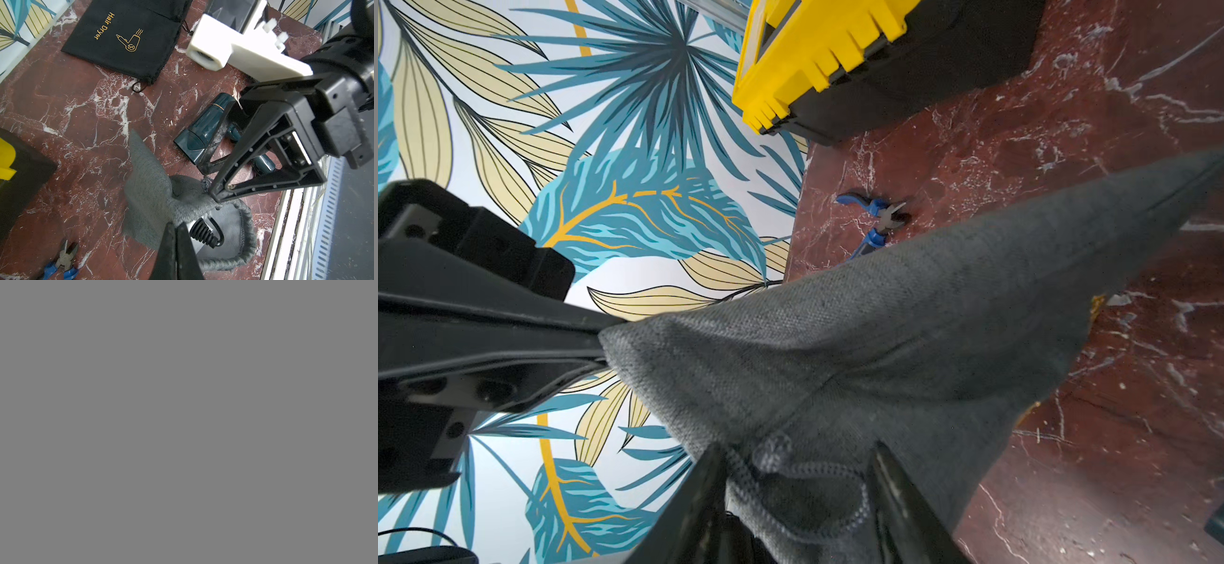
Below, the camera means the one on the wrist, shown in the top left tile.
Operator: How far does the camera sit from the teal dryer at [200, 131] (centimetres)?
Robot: 33.1
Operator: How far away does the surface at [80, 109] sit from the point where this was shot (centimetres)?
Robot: 35.2
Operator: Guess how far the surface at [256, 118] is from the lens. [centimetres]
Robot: 12.0
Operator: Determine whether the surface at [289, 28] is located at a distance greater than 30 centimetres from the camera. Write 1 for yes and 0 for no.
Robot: 1
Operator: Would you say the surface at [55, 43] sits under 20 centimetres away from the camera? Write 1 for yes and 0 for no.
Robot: 0
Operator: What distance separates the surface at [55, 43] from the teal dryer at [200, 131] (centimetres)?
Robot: 42.7
